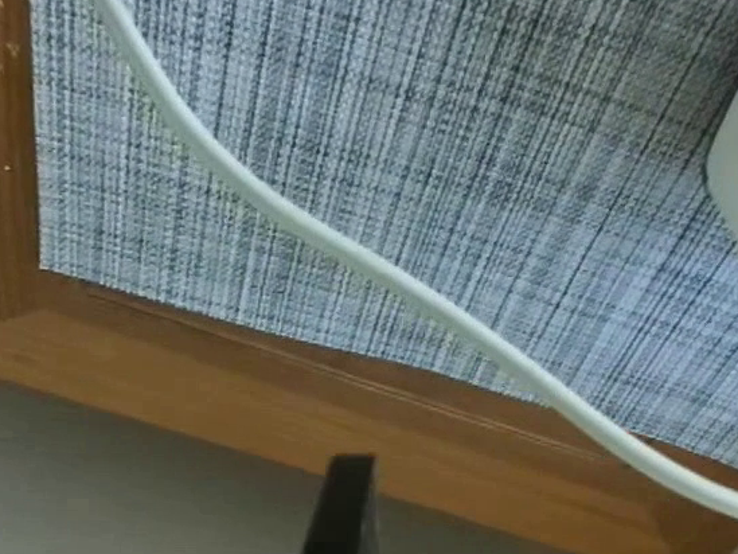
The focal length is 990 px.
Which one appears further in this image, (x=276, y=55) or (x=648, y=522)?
(x=648, y=522)

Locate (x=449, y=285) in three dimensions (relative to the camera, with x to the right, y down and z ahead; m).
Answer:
(0.033, 0.004, 0.395)

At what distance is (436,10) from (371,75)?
0.03 meters

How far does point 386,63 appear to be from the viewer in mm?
333

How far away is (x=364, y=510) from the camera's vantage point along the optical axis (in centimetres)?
13.6

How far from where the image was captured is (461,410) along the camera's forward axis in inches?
17.70

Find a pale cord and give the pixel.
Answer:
(399, 285)

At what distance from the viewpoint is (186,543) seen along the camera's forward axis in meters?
0.66

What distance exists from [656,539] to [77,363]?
0.984 ft

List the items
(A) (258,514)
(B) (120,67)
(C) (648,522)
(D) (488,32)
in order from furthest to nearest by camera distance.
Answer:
(A) (258,514), (C) (648,522), (B) (120,67), (D) (488,32)

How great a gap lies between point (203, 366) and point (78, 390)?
69mm

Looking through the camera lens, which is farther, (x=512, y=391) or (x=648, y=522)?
(x=648, y=522)

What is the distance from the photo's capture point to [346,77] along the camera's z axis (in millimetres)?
340

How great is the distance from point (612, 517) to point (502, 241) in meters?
0.19

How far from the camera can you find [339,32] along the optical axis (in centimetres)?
32.9

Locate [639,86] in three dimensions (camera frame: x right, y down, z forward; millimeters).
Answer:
(88, -62, 321)

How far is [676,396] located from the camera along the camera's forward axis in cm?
41.4

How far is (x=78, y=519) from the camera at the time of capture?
2.154ft
